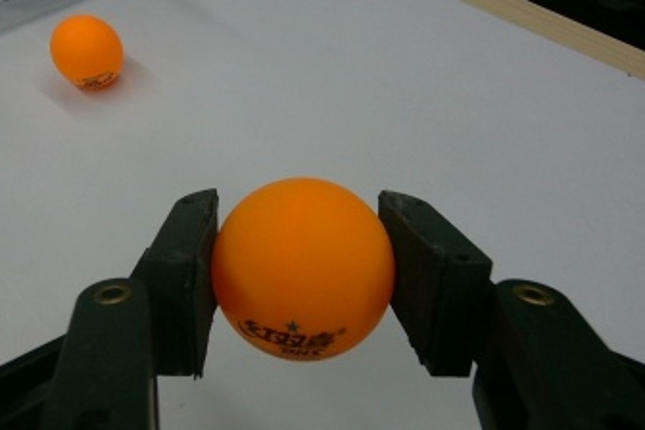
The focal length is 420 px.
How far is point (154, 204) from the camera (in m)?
0.213
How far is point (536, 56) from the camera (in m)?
0.305
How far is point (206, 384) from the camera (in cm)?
16.7
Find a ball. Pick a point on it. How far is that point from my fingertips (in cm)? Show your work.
Where the fingertips would meet: at (296, 231), depth ~ 11.2 cm
Ball: at (302, 262), depth ~ 7.3 cm
Ahead = object depth - fingertip depth = 7.3 - 11.2 = -3.9 cm
Right of the fingertips ~ -0.2 cm
Down from the fingertips ~ 0.3 cm
Distance = sqrt(ahead**2 + right**2 + down**2) = sqrt((-3.9)**2 + (-0.2)**2 + 0.3**2) = 3.9 cm
